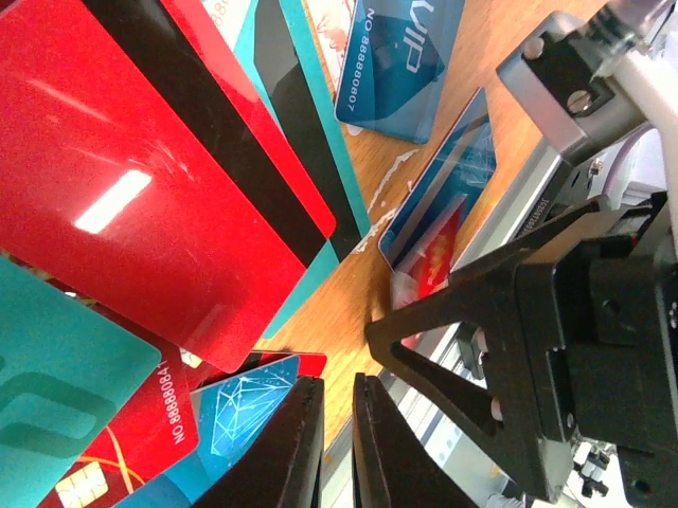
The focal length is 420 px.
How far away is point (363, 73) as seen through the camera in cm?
11.7

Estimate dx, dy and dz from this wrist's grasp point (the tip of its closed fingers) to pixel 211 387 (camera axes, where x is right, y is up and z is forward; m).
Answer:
(-0.034, -0.003, 0.016)

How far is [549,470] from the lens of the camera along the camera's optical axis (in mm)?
110

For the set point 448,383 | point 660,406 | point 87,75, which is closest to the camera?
point 87,75

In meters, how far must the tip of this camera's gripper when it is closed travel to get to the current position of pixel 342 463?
0.12

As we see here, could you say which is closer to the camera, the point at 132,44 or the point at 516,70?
the point at 132,44

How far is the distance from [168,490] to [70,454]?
0.116 feet

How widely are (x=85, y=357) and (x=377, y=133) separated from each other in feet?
0.33

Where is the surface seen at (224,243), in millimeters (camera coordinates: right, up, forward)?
(-26, 2, 98)

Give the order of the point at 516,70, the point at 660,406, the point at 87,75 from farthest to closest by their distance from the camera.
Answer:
the point at 516,70, the point at 660,406, the point at 87,75

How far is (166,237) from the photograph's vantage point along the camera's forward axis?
8.6cm

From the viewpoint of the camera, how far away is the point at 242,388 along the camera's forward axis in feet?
0.40

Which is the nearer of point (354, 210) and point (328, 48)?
point (328, 48)

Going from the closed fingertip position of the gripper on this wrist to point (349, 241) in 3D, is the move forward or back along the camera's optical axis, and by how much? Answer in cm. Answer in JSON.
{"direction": "forward", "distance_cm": 4.4}

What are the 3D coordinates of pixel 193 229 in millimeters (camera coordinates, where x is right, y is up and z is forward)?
(-31, 5, 90)

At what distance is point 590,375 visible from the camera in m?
0.10

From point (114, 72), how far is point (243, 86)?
2.7 centimetres

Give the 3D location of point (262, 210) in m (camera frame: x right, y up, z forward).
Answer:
(-0.018, 0.010, 0.104)

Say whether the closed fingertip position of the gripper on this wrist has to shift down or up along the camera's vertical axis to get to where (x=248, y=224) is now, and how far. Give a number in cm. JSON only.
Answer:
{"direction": "up", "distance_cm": 4.0}

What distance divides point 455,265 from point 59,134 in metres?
0.18

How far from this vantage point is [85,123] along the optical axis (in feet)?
0.22

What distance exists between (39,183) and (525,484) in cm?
13.7

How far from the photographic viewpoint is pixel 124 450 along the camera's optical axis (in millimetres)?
95

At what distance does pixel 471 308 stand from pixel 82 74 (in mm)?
104

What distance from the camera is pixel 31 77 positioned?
0.200 ft

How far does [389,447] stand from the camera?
62 mm

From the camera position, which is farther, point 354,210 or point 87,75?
point 354,210
